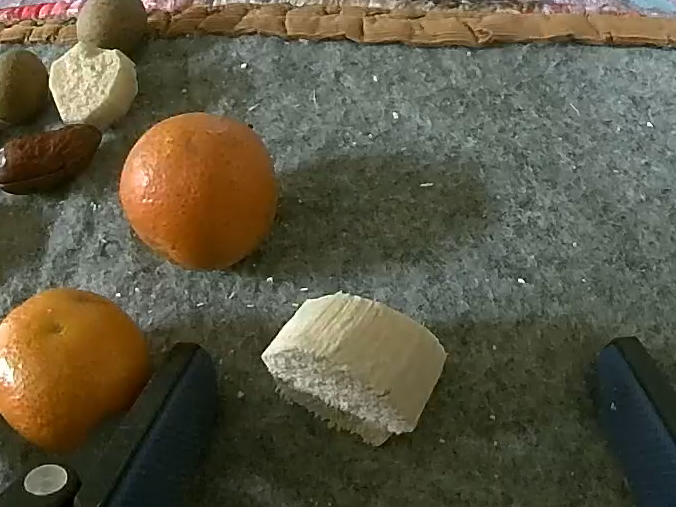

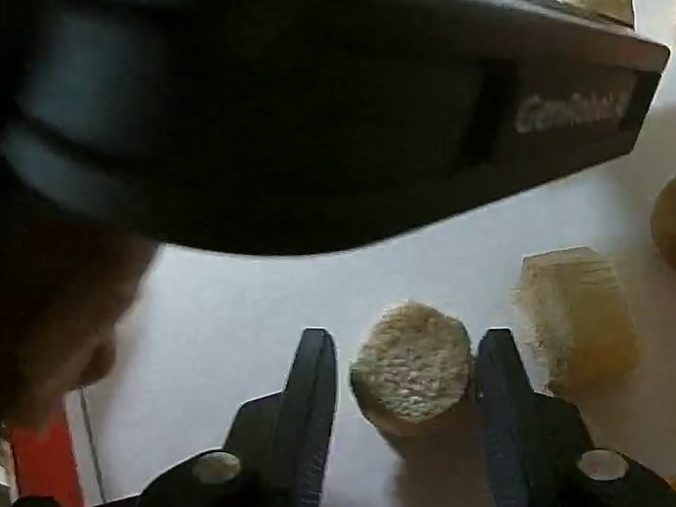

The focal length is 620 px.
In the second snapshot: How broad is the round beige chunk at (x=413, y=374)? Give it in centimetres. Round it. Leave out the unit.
3
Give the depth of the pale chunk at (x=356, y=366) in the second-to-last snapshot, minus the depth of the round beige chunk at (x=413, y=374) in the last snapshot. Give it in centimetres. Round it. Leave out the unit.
-2
